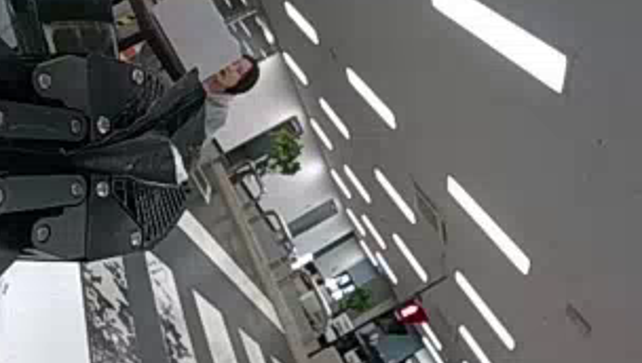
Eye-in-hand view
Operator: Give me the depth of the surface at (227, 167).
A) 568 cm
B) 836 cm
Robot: B
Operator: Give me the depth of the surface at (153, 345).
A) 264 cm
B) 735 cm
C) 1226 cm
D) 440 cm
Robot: A
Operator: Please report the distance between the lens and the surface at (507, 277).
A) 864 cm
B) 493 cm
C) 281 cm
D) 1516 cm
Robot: B
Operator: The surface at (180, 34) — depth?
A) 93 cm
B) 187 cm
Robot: B
